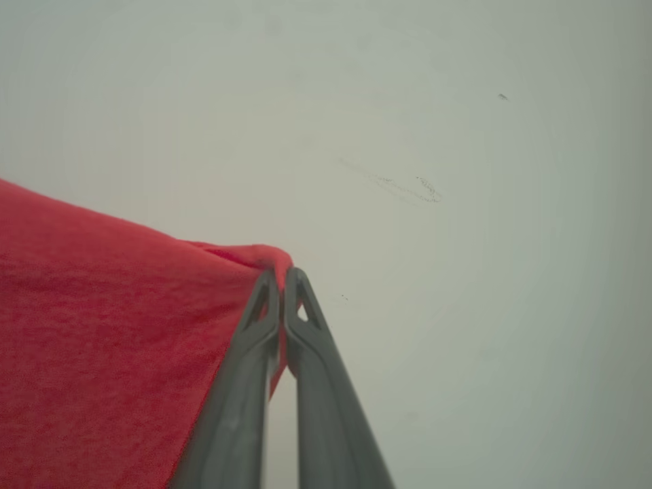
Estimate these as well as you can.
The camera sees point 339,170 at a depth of 0.318m.
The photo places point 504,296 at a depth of 0.307m.
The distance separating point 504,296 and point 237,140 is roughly 0.283m.
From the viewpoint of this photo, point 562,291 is 0.307m away.
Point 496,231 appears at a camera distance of 0.312m.
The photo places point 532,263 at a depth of 0.309m.
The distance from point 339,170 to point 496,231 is 0.152m.
